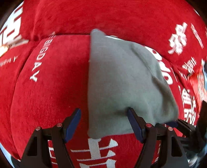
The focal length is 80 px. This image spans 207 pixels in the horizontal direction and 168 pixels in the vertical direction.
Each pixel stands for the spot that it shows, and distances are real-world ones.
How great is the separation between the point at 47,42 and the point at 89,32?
168 millimetres

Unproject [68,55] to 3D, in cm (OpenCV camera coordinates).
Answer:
(-10.3, -9.5, 20.0)

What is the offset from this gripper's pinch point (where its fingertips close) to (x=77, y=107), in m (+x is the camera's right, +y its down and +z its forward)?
(-0.054, 0.003, 0.020)

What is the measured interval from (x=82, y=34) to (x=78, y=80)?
0.665ft

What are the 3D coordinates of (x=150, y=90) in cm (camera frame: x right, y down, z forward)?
(9.7, 0.4, 14.7)

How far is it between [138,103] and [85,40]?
0.257 meters

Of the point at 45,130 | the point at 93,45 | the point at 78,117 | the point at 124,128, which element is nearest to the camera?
the point at 45,130

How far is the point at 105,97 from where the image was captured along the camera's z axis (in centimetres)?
12.9

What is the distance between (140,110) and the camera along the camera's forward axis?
12.7 cm

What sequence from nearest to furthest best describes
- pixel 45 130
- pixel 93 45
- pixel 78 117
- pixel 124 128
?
pixel 45 130
pixel 78 117
pixel 124 128
pixel 93 45

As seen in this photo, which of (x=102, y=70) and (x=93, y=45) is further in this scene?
(x=93, y=45)

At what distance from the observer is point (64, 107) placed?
144 mm

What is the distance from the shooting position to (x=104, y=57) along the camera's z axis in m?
0.159

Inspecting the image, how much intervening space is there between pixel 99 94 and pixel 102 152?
0.402 feet

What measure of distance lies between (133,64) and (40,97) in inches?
8.71

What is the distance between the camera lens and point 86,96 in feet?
0.539

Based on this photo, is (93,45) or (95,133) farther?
(93,45)

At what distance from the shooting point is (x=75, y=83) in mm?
170

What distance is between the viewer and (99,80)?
14.1cm

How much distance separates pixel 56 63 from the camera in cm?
18.3

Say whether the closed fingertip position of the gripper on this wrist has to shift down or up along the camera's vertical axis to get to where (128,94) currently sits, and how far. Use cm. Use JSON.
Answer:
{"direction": "up", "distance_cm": 2.5}

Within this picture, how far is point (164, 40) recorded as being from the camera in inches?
9.03

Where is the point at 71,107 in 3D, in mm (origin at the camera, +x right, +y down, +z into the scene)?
(-66, 39, 147)

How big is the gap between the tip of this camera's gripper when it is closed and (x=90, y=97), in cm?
3.0

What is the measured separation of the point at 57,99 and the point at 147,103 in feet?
0.594

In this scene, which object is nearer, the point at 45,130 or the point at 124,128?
the point at 45,130

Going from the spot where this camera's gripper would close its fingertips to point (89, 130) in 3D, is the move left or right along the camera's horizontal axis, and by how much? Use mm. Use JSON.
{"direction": "left", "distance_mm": 24}
